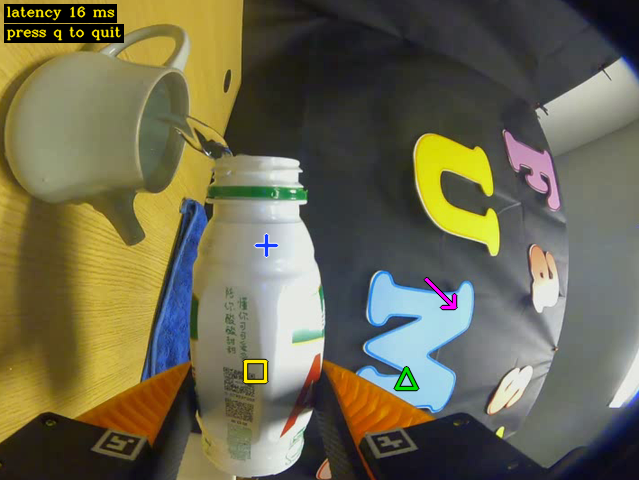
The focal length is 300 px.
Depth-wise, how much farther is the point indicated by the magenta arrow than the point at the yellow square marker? About 50.2 centimetres
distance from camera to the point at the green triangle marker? About 53.1 centimetres
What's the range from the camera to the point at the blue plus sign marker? About 9.2 centimetres
